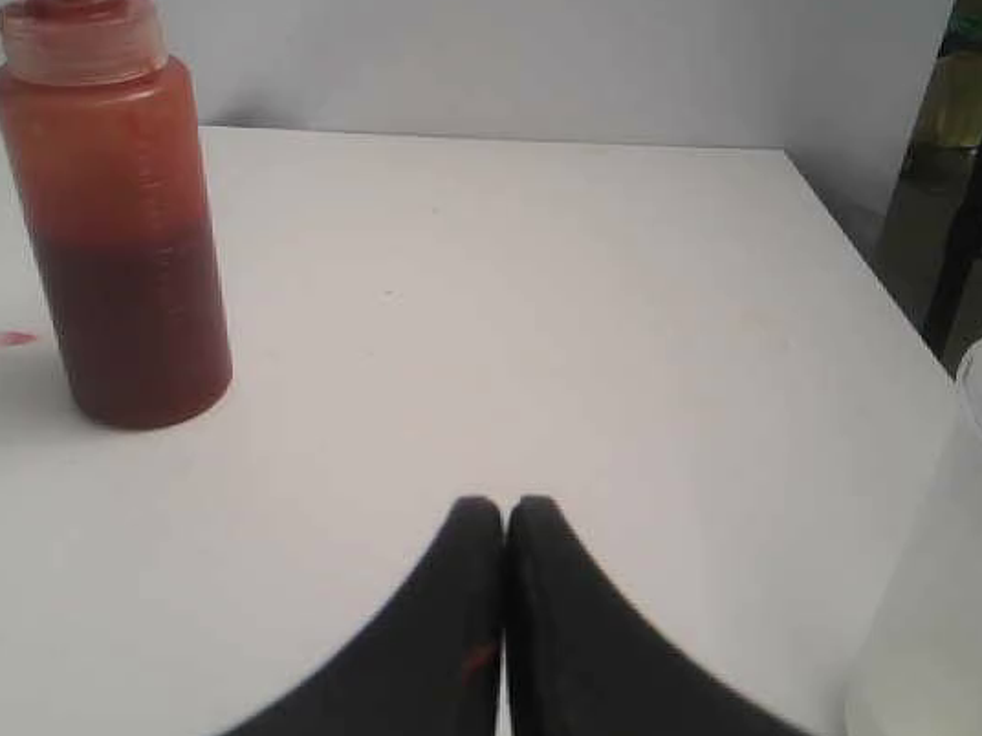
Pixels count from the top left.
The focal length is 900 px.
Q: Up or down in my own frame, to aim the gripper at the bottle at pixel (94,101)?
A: up
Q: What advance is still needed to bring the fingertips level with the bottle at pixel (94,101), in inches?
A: 9.2
